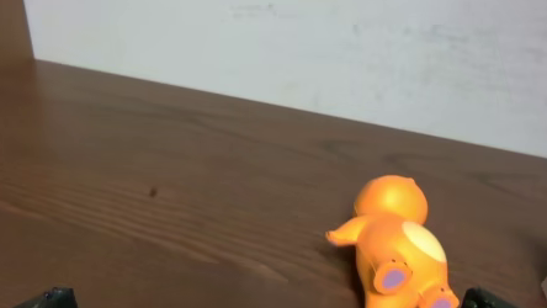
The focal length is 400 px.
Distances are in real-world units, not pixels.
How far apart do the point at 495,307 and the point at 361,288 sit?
264 mm

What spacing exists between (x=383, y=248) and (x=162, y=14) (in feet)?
1.640

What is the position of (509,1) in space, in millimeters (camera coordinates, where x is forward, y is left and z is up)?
(513, -295, 191)

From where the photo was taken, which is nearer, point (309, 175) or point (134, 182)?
point (134, 182)

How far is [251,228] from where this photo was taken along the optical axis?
0.378 meters

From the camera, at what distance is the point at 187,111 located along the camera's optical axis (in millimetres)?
583

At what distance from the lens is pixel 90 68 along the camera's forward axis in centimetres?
68.2

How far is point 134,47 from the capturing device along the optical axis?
648mm

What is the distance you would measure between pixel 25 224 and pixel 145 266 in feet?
0.401

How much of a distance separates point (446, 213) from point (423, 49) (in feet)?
0.789

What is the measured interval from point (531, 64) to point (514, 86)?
0.111ft

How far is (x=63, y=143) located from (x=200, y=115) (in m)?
0.187

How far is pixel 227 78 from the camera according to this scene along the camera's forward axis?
640 millimetres

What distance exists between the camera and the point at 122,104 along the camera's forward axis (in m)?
0.582

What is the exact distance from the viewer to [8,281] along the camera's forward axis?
0.292 meters

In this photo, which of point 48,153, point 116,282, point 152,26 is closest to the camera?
point 116,282

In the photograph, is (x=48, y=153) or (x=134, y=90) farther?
(x=134, y=90)

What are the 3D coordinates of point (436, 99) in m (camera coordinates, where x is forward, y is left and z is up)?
(0.588, -0.236, 0.079)

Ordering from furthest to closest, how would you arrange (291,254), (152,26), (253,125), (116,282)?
(152,26), (253,125), (291,254), (116,282)

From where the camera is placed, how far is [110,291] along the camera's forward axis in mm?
296

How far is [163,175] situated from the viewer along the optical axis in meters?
0.436

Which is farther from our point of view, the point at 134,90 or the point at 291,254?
the point at 134,90

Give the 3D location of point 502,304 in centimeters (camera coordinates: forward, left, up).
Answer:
(8.0, -4.6, -3.0)
